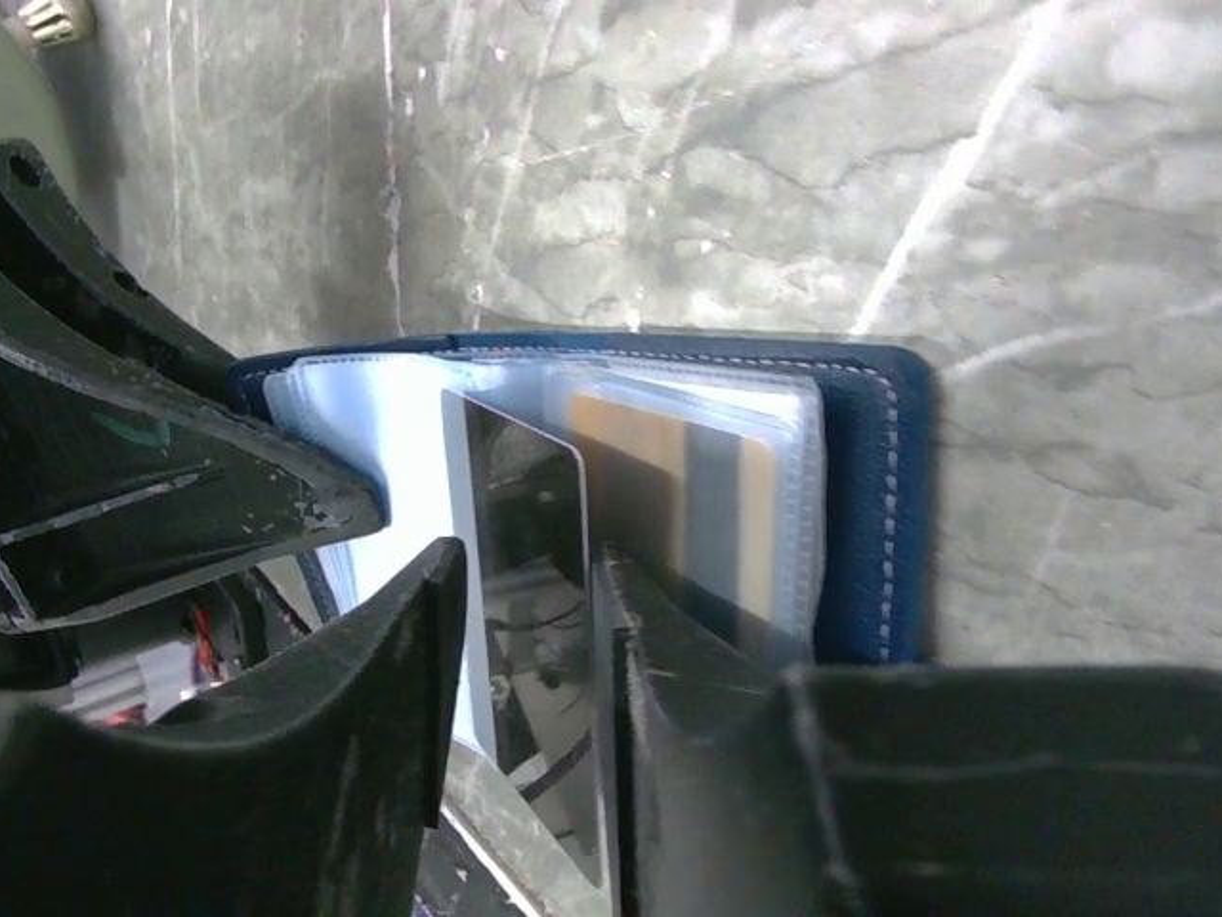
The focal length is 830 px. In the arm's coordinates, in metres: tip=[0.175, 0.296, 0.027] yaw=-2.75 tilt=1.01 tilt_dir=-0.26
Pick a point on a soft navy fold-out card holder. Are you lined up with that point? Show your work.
Soft navy fold-out card holder: pixel (875, 377)
Where the gripper would land if lowered vertically: (562, 547)
Gap right in the picture ≈ 0.055 m
Gap up in the picture ≈ 0.041 m
Picture right, in the arm's axes = (cos(yaw), sin(yaw)) = (cos(-2.75), sin(-2.75)) = (-0.924, -0.382)
Picture up, in the arm's axes = (-sin(yaw), cos(yaw)) = (0.382, -0.924)
Move = gap right · picture right + gap up · picture up = 0.055 · (-0.924, -0.382) + 0.041 · (0.382, -0.924) = (-0.035, -0.059) m
Target = tip + move = (0.175, 0.296) + (-0.035, -0.059) = (0.140, 0.237) m
Length of the move = √((-0.035)² + (-0.059)²) = 0.069 m
Lined up (within 0.02 m)? 0.069 ≥ 0.02, so no
